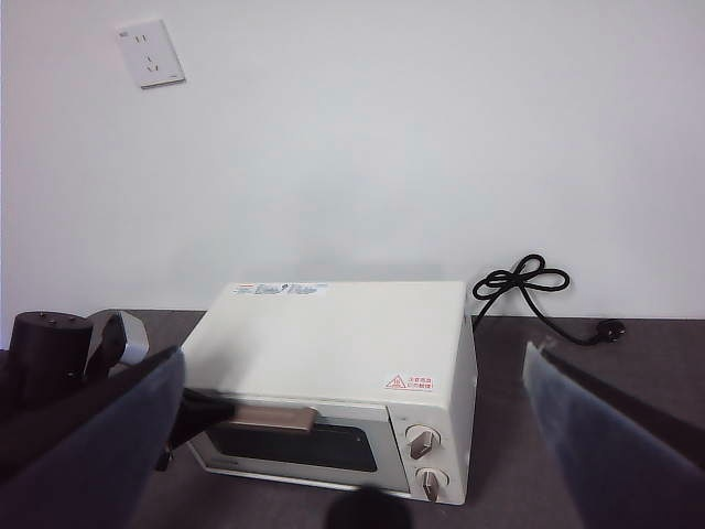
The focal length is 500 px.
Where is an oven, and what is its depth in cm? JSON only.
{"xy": [332, 331], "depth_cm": 60.9}
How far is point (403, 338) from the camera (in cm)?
57.4
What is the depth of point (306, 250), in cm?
87.7
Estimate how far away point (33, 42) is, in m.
0.752
